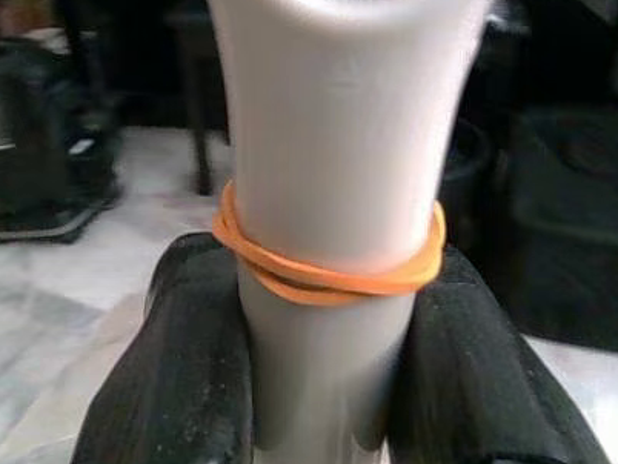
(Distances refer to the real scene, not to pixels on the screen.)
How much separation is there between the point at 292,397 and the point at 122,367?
0.021 meters

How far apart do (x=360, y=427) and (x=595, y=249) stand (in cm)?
99.9

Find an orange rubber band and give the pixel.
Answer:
[329,268]

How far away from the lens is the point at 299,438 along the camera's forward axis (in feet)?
0.268

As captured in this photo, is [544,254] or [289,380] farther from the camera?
[544,254]

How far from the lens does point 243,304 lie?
73mm

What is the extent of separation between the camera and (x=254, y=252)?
6.4 centimetres

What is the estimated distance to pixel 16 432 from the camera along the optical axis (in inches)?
38.12

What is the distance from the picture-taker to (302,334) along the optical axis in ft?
0.224

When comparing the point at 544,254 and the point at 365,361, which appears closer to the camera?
the point at 365,361

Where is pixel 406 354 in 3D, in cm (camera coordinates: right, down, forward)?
(1.2, 1.5, 7.8)

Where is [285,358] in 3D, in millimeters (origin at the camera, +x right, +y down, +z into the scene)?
(-3, 14, 72)

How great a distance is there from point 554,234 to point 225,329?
0.998 metres

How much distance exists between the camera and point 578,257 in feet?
3.291

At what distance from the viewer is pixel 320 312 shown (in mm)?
66

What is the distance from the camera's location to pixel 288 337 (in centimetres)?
6.9
